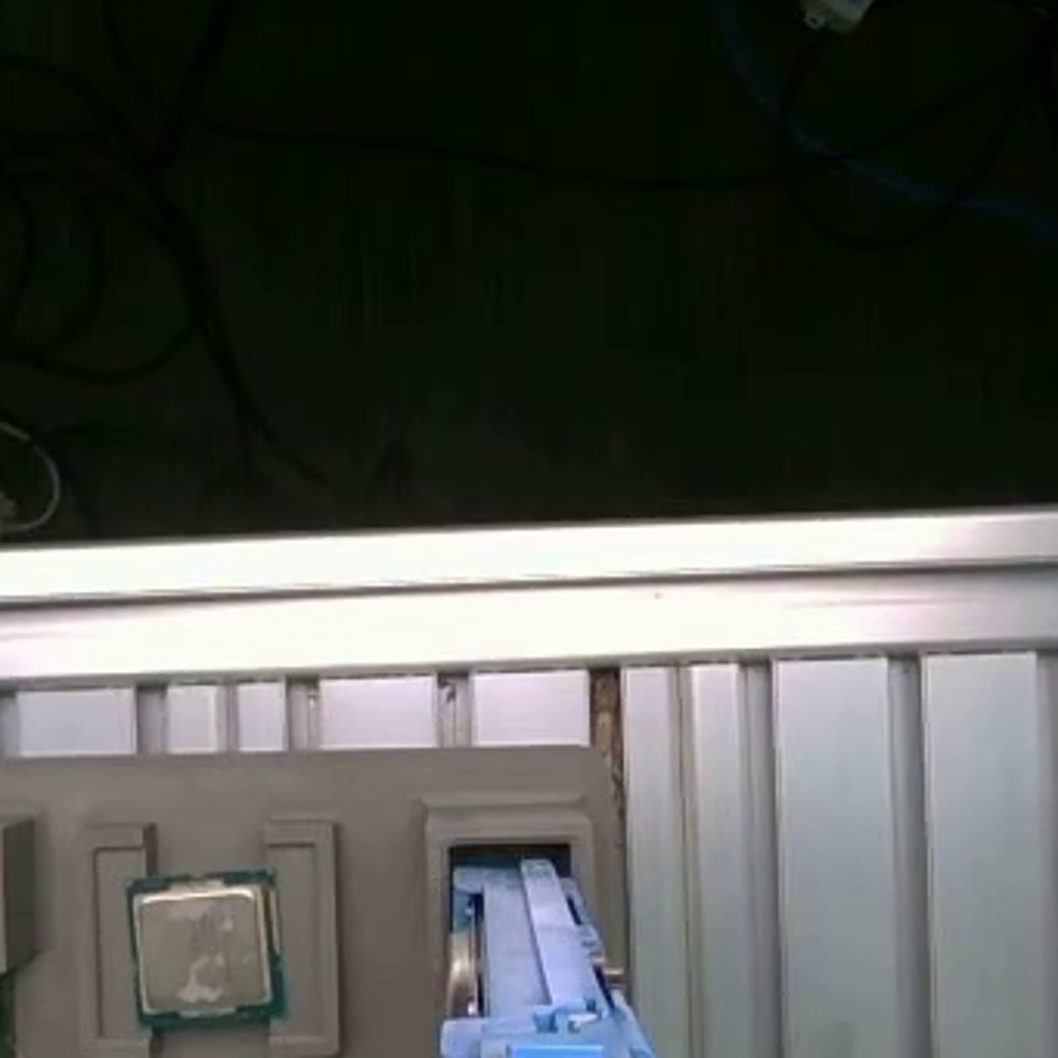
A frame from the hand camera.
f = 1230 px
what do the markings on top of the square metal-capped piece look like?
it has pale, irregular blotchy smudges on its silvery surface.

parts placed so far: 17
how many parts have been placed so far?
17 parts

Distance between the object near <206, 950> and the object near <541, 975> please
approximately 0.145 m

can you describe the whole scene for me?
a grey fixture sits on a grooved silver metal surface, with a square processor in one holder and a blue gripper over another slot. a bright metal rail runs across the middle, and beyond it is a dark area with loose cables.

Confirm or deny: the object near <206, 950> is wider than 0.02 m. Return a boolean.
true

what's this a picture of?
a blue gripper reaching into a slot in a grey fixture that also holds a computer processor, on a ridged metal work surface.

